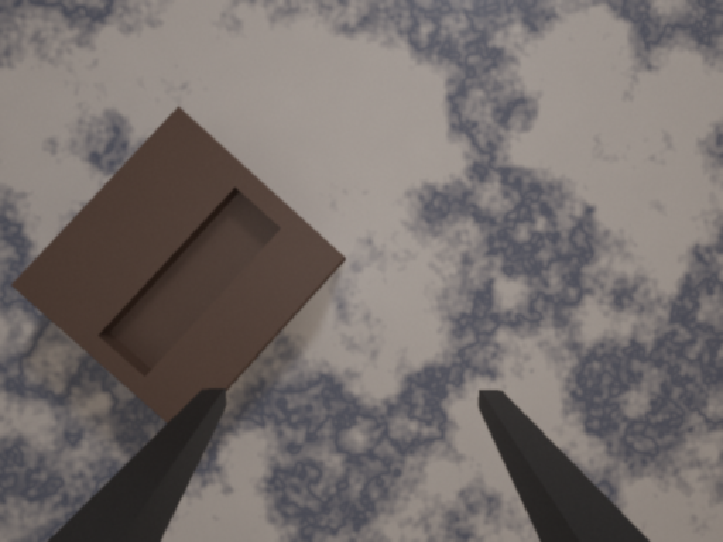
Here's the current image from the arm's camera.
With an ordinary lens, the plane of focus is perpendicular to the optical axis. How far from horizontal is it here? 2°.
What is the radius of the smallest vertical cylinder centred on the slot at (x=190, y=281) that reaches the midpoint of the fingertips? 2.0 in.
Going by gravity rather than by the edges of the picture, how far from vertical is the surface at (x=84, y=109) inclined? 90°.
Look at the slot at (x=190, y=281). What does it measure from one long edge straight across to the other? 0.7 in.
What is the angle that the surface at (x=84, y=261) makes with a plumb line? 90°.
